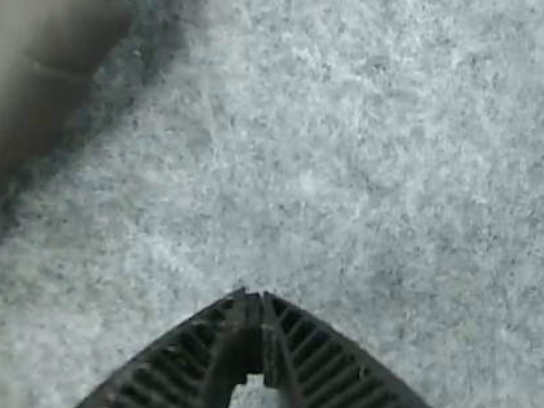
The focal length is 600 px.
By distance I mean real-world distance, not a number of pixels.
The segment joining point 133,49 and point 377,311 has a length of 4 inches.
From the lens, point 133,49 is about 6 inches away.
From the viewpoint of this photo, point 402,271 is 6 inches away.
